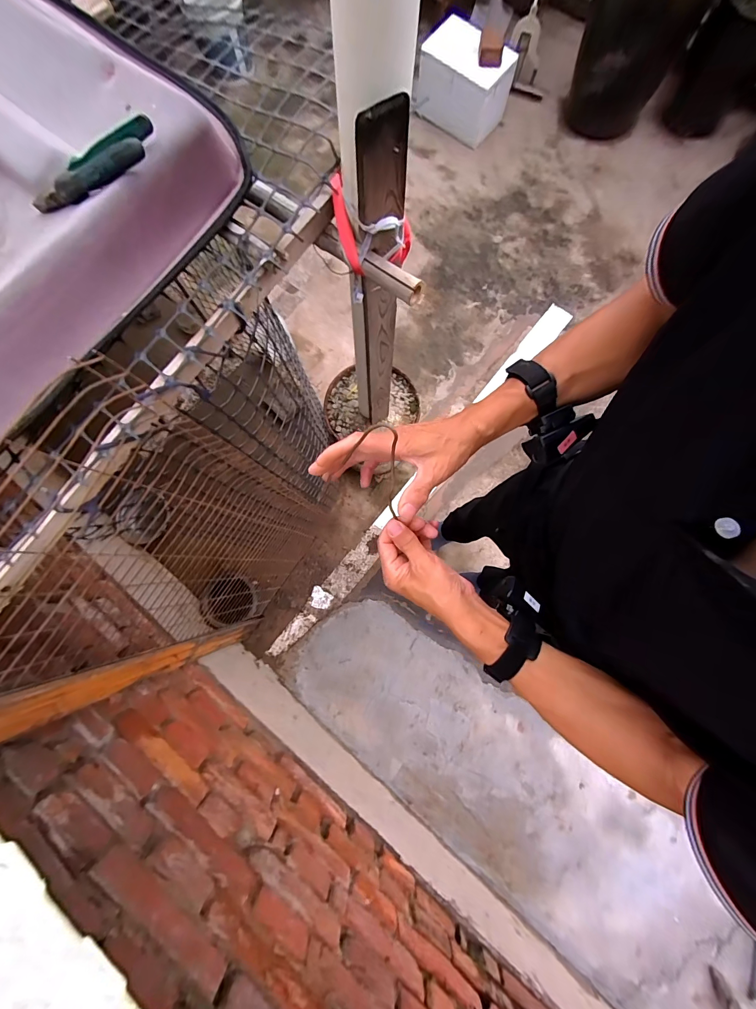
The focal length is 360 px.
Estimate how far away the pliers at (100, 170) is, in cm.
39.3
